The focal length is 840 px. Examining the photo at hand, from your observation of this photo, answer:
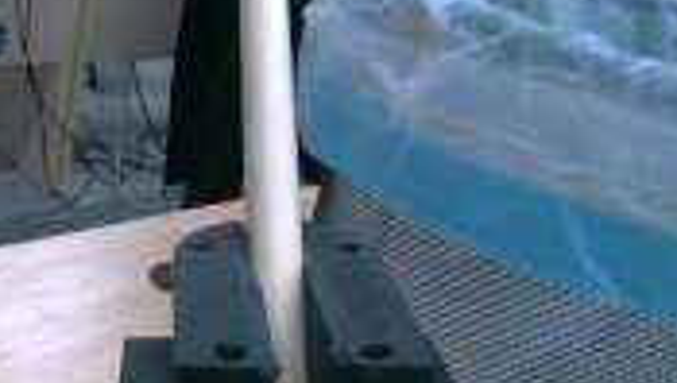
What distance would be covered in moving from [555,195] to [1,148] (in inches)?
76.85

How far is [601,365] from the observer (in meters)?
0.30

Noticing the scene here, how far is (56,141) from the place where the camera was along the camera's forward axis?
1.80 m

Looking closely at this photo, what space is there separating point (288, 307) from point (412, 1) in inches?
7.97

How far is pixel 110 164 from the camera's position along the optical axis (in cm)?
209.7

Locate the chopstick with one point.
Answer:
(261, 75)

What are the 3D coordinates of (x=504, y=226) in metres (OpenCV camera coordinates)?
(0.047, 0.011, 0.261)

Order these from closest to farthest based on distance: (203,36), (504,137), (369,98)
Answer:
(504,137) → (369,98) → (203,36)

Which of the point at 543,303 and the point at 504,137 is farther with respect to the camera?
the point at 543,303

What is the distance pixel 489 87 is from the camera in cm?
25.9

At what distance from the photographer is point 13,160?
76.87 inches

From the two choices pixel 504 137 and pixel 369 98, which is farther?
pixel 369 98

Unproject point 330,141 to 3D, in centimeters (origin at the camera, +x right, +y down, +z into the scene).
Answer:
(-0.4, -1.8, 31.0)

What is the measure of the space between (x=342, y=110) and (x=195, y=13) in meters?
1.37

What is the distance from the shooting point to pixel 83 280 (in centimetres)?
56.5

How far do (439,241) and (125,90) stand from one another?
2.39 m

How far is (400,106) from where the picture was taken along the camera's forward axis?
27.8 cm

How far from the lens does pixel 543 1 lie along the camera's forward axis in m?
0.45
